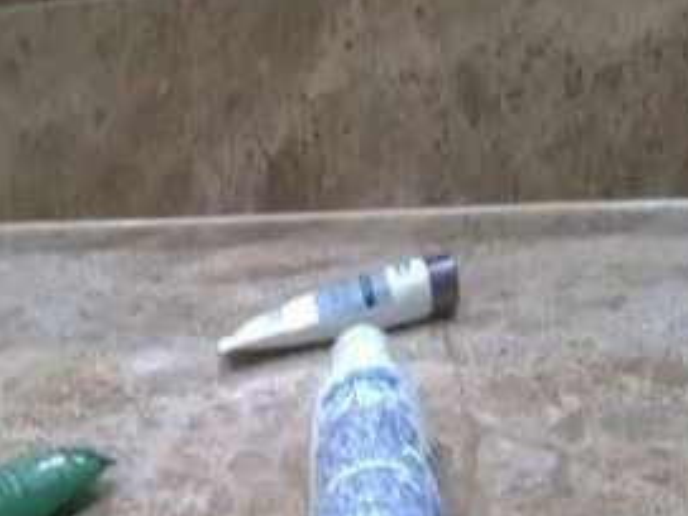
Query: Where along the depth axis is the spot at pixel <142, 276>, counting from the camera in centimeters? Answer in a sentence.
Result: The camera is 49.5cm from the spot at pixel <142, 276>.
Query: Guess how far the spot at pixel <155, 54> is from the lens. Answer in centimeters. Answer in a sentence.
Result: It's about 55.7cm away.
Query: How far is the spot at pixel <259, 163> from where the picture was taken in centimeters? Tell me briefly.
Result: Depth: 55.7cm.
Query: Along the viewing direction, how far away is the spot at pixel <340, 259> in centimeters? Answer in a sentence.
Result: It's about 48.3cm away.
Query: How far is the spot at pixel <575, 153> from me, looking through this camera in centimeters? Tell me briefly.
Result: Roughly 50.8cm from the viewpoint.
